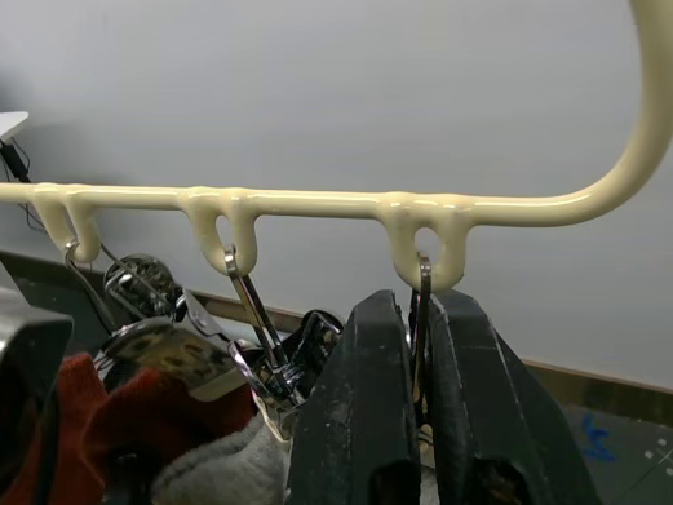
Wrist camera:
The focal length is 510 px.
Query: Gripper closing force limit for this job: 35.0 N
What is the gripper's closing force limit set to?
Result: 35.0 N
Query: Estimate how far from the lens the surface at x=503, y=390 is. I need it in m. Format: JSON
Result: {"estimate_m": 0.067}
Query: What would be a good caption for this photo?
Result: Black gripper jaws close around a metal hook hanging from a cream rail, with cloth items below.
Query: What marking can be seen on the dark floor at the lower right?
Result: There is a blue scribble-like mark on the floor, with some pale spots near it.
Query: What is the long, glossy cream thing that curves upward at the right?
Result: A hanger rail with loops
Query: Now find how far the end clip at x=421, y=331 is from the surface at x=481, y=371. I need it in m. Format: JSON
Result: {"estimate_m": 0.020}
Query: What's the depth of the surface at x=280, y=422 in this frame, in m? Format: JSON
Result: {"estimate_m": 0.113}
